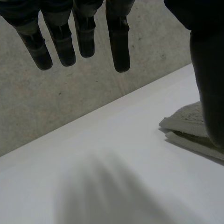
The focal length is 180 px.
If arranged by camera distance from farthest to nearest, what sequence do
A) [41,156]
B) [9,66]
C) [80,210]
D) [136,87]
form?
1. [136,87]
2. [9,66]
3. [41,156]
4. [80,210]

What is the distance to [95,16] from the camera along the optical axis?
1.985 feet

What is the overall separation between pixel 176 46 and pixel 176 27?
7.3 centimetres

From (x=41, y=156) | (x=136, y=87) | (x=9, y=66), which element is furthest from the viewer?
(x=136, y=87)

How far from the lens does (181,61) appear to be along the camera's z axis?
0.75 metres

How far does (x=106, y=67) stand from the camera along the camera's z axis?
63.9cm

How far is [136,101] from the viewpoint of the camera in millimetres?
571

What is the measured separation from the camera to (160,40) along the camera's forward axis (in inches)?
27.58

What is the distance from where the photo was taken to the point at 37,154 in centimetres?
45.6

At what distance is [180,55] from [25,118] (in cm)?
62.6

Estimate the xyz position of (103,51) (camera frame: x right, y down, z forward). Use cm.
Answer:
(-2.7, -20.8, 62.9)

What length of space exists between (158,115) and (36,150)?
32.4cm

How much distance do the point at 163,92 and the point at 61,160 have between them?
0.36 meters

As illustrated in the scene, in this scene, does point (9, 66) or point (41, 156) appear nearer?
point (41, 156)

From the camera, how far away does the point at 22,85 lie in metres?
0.56

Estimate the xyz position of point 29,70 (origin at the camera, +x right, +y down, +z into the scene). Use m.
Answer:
(-0.247, -0.123, 0.558)

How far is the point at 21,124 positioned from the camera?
570 millimetres

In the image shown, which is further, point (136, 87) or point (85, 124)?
point (136, 87)

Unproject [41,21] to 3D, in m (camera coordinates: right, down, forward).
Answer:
(-0.209, -0.270, 0.553)

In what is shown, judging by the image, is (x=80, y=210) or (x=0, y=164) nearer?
(x=80, y=210)

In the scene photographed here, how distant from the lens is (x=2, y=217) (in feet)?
0.95

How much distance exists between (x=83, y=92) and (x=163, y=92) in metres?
0.26

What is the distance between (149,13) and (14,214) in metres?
0.71
